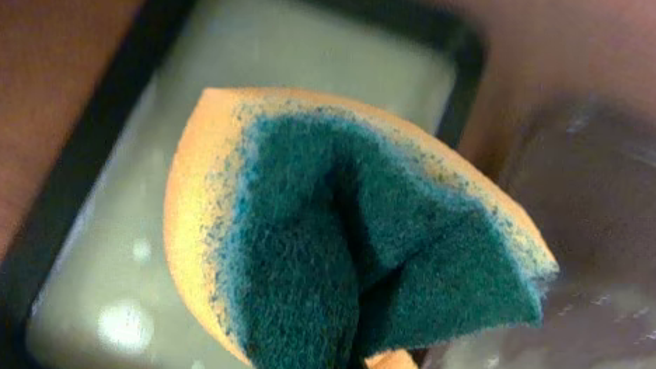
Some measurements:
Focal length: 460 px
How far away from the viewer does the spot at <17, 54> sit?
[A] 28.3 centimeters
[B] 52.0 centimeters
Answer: [A]
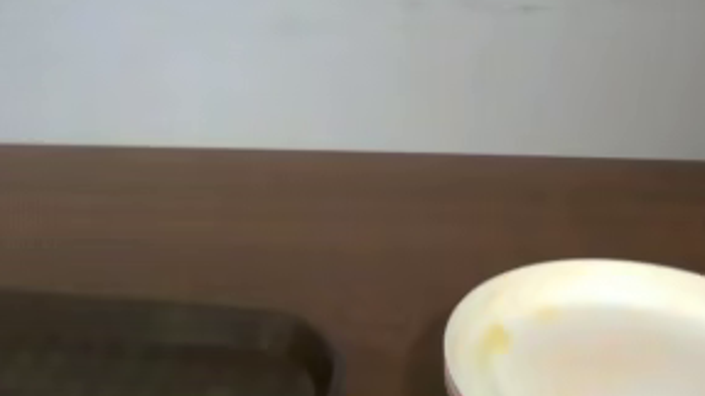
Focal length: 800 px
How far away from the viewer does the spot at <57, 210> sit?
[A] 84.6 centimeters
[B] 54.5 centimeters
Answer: [B]
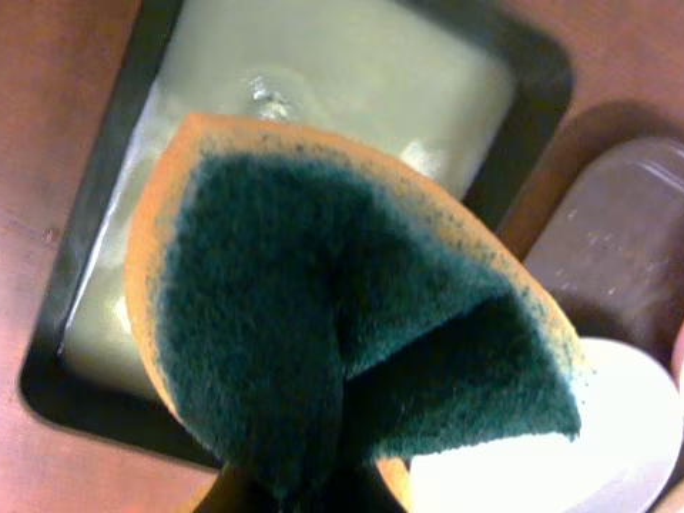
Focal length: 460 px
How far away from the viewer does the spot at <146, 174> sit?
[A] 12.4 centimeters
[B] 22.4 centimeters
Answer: [B]
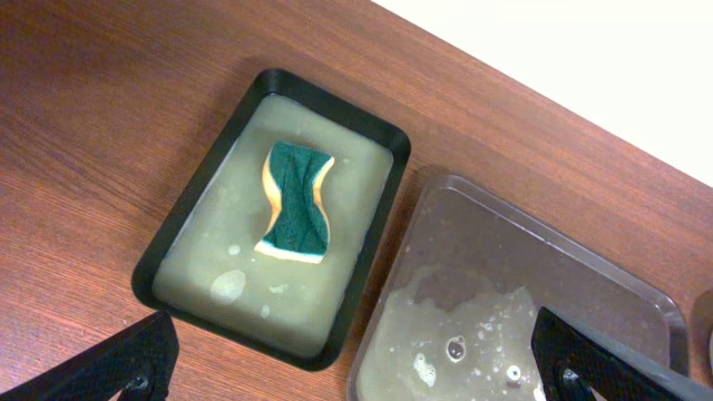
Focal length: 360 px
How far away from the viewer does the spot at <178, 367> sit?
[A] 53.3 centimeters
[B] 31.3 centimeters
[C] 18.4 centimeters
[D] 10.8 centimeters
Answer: [B]
